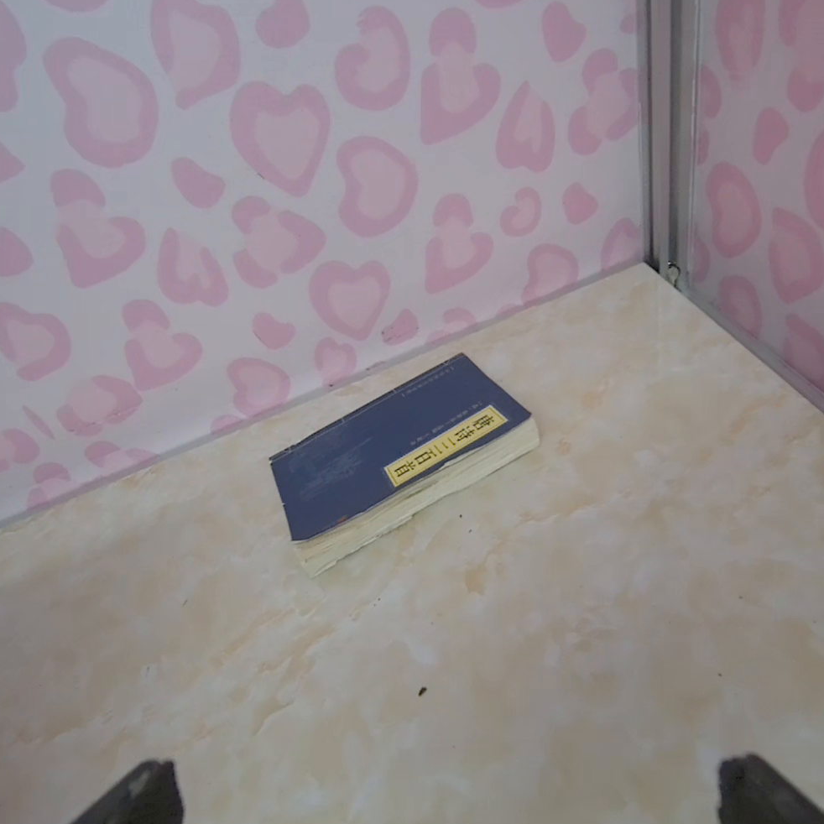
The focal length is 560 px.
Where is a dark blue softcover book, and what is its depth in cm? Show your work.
Pixel: (445, 413)
Opposite edges: (283, 503), (498, 385)
Size in pixels = √((498 − 283)² + (503 − 385)²) = 245 px
Physical size ≈ 18.3 cm
Depth = focal length × physical size / size in pixels = 560 × 18.3 / 245 = 41.8 cm
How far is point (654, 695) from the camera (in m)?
0.274
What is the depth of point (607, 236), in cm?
54.4
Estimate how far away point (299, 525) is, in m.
0.396
